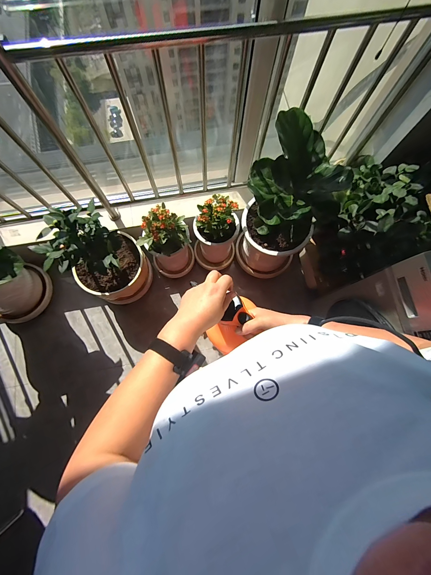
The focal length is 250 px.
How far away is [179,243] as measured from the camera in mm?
1145

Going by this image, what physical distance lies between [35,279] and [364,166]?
5.811 ft

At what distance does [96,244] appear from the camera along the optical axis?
0.973m

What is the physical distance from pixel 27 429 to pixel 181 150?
67.28 inches

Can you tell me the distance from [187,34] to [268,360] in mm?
881

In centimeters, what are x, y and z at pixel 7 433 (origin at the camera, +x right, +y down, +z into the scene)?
(-111.3, 77.7, 131.0)

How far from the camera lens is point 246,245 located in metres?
1.346

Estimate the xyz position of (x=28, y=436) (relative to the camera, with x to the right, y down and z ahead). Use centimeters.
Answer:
(-100.0, 79.9, 131.2)

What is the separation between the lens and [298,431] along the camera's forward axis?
0.617ft

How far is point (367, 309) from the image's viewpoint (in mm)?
864

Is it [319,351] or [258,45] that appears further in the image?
[258,45]

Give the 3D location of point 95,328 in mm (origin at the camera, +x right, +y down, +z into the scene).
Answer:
(-696, 238, 1425)

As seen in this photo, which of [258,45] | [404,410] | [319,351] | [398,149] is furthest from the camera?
[398,149]

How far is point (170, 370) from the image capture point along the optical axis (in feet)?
1.195

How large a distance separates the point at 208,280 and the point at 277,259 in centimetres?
100.6

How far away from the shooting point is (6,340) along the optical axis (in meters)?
1.400

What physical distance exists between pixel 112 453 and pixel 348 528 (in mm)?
257

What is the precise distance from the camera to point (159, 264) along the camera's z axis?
1.426 meters

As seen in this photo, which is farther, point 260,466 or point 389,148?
point 389,148

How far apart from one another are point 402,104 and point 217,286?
3.890ft

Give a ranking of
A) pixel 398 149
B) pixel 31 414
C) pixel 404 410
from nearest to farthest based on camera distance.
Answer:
pixel 404 410 → pixel 398 149 → pixel 31 414

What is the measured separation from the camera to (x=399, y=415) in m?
0.172

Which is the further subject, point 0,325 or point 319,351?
point 0,325
